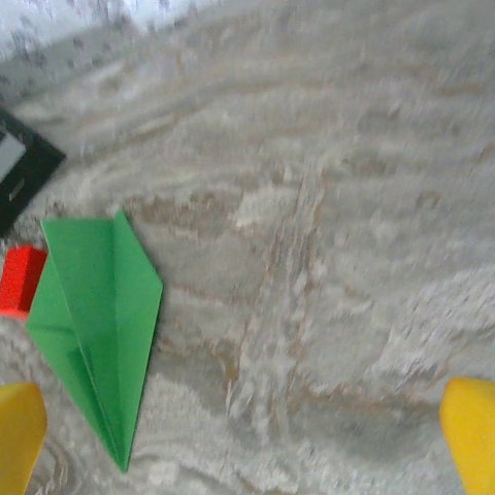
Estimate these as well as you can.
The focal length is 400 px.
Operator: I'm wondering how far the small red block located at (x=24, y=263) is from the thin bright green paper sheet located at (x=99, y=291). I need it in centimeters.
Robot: roughly 8.5 centimeters
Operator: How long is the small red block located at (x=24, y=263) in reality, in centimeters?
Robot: roughly 6.3 centimeters
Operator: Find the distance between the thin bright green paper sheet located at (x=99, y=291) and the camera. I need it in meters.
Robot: roughly 0.322 meters
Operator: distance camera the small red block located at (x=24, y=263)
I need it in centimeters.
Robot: roughly 35.2 centimeters
